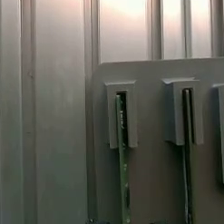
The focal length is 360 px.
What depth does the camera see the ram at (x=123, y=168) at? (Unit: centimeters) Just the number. 19.9
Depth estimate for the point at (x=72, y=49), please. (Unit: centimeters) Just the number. 22.2
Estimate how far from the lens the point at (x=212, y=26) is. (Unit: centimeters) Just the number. 22.6
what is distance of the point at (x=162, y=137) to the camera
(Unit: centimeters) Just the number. 21.7
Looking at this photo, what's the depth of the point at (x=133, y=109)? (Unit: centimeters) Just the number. 19.5
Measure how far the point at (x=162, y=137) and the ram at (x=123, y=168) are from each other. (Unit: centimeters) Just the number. 3.4
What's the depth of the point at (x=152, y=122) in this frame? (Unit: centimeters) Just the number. 21.7
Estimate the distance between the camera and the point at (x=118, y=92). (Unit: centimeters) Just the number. 19.5
